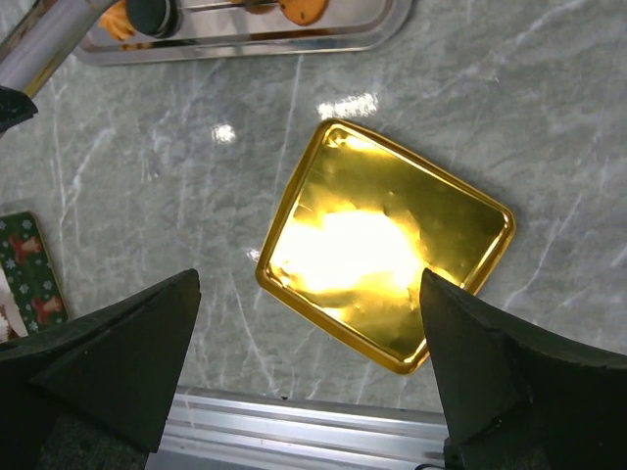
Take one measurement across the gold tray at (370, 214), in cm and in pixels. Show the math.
True size ~ 17.9 cm
Edges: (328, 331), (427, 161)
Apparent size = sqrt((427 - 328)**2 + (331 - 161)**2) = 197 px
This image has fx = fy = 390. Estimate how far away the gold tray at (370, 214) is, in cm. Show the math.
Depth = focal length * true size / apparent size = 390 * 17.9 / 197 = 35.4 cm
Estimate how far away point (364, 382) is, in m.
0.375
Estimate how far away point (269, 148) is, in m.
0.350
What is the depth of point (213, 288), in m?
0.414
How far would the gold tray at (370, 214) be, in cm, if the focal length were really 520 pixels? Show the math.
Depth = focal length * true size / apparent size = 520 * 17.9 / 197 = 47.2 cm
